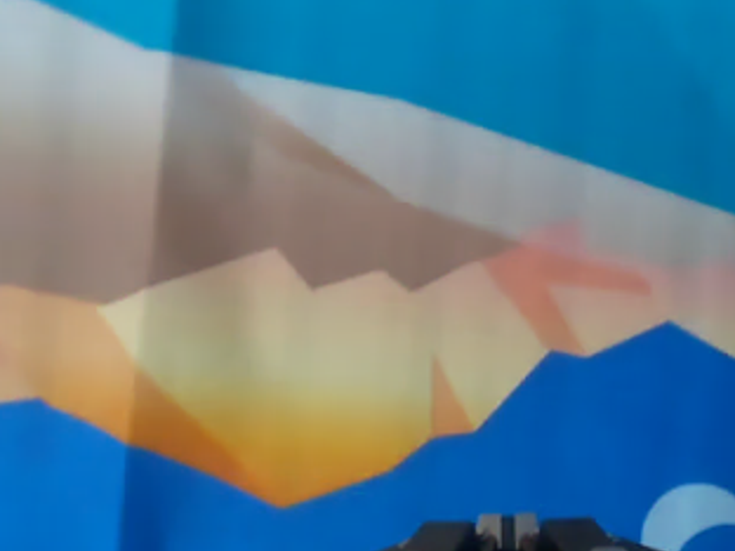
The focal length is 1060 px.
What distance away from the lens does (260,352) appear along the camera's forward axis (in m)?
0.348

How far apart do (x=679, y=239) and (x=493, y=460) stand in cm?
9.2

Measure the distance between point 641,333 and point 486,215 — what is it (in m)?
0.062

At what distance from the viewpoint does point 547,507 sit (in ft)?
1.104

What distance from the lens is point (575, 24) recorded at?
0.329 m

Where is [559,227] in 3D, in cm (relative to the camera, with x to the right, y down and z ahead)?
(6.0, -1.5, 33.3)

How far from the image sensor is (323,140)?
1.124 ft

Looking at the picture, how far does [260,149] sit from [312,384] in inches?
3.02

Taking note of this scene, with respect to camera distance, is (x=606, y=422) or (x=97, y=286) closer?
(x=606, y=422)

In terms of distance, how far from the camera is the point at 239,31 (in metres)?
0.345

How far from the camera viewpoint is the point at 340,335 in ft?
1.130

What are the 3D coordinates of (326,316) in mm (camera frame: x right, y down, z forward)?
(-13, 13, 345)

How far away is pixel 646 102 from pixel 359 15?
0.312 feet

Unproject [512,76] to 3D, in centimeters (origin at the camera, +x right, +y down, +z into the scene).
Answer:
(4.5, -6.3, 33.3)

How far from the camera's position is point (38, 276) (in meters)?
0.358

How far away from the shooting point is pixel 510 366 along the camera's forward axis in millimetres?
337

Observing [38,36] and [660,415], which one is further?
[38,36]

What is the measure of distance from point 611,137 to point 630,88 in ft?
0.055

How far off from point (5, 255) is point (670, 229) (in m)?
0.211

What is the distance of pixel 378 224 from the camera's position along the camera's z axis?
13.44 inches
